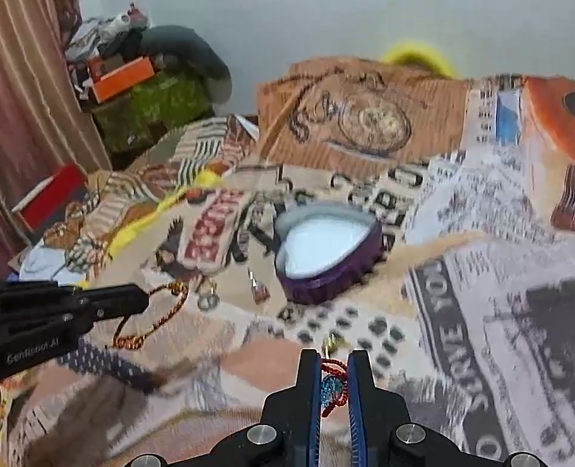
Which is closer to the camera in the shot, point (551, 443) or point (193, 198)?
point (551, 443)

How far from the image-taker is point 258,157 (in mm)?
634

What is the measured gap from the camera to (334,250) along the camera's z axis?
0.321 metres

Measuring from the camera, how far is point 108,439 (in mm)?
228

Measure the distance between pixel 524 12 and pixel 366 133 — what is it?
96.9cm

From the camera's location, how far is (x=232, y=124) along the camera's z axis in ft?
3.616

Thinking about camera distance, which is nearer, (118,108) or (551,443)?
(551,443)

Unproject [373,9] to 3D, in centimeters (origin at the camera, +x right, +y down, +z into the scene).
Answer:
(30.4, -87.7, 121.5)

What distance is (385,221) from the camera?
0.364m

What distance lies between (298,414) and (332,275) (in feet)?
0.714

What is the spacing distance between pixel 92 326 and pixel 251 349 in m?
0.108

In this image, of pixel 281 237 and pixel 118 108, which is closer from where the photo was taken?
pixel 281 237

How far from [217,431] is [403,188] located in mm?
321

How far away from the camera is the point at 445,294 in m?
0.238

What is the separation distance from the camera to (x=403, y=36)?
48.51 inches

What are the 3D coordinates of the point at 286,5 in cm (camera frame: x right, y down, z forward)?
(-3.0, -97.1, 135.9)

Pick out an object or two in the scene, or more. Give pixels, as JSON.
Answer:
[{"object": "thin red string bracelet", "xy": [333, 384]}]

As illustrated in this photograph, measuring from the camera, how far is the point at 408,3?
113.4cm
